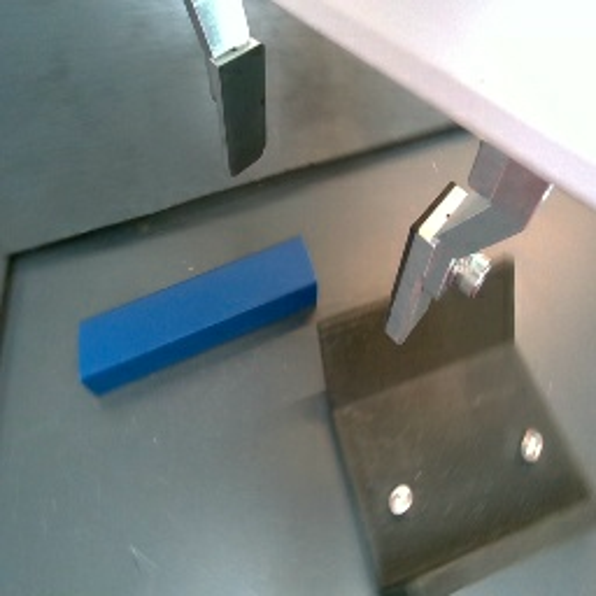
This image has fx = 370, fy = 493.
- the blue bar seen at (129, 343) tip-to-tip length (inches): 5.7
